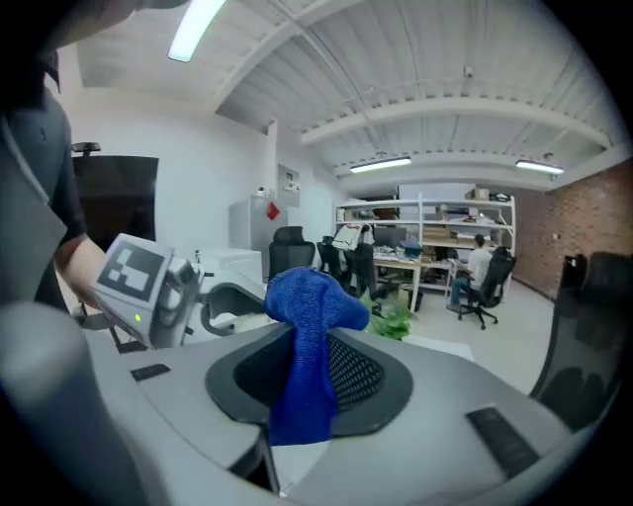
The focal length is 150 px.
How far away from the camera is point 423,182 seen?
2898mm

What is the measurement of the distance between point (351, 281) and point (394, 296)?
128.7cm

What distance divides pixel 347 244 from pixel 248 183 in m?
1.525

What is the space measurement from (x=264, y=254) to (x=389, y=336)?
1376 millimetres

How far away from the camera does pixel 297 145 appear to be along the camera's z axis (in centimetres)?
220.6

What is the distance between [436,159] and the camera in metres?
2.205

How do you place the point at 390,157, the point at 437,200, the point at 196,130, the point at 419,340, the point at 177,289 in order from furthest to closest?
the point at 390,157, the point at 437,200, the point at 196,130, the point at 419,340, the point at 177,289

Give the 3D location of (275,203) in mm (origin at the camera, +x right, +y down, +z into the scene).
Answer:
(-403, -519, 1566)

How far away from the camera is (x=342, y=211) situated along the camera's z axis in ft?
11.497

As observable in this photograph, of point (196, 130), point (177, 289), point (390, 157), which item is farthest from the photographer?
point (390, 157)

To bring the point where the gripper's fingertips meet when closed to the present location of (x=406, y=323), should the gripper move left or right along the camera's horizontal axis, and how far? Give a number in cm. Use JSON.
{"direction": "right", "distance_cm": 26.0}

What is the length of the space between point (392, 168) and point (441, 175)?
1141 millimetres

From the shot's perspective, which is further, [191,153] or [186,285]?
[191,153]

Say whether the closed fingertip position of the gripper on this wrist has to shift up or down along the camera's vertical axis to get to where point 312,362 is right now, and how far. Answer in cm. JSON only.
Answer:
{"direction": "down", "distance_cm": 2.5}

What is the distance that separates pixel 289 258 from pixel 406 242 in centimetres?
200.6

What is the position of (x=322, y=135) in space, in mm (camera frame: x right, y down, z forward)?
(166, -1820, 2028)

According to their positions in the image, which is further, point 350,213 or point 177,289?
point 350,213

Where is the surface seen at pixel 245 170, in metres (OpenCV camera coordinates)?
(-0.895, -1.078, 1.775)

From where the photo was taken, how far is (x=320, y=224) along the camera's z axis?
10.154ft

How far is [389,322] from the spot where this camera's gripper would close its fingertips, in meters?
0.356

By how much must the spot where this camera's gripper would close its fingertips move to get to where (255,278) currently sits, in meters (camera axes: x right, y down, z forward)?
(-0.379, 0.136, 0.868)

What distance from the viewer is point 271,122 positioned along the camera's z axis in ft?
6.085

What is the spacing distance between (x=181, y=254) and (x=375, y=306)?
2.426 meters

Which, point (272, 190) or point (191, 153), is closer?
point (191, 153)

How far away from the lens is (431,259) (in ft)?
8.268

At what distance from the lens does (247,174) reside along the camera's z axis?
71.22 inches

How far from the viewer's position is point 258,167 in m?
1.927
